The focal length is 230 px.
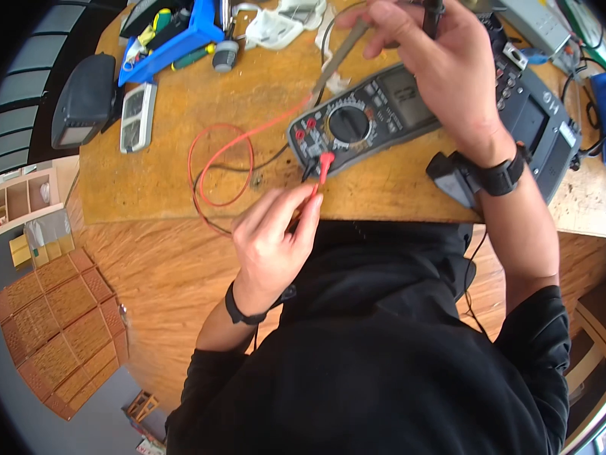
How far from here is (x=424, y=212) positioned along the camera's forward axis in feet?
0.88

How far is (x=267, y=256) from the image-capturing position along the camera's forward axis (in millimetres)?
215

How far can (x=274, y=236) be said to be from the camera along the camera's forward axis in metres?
0.21

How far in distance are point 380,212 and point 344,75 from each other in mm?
187

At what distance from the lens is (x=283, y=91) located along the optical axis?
0.919 ft

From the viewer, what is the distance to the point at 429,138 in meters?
0.24

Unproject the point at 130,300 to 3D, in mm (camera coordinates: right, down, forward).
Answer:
(-2426, 941, 2434)

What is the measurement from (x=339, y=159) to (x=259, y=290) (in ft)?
0.56

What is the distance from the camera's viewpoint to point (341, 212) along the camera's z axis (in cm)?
30.1

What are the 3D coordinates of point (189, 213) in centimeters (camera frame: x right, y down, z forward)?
(-20.2, -2.8, 37.8)

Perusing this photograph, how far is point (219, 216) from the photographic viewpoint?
14.07 inches

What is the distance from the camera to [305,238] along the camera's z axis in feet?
0.81

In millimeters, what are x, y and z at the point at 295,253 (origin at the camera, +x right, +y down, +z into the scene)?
(-8, 27, 242)

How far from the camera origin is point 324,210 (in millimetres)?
307

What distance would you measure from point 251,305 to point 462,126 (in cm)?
28.8

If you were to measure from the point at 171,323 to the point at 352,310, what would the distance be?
2.42 meters
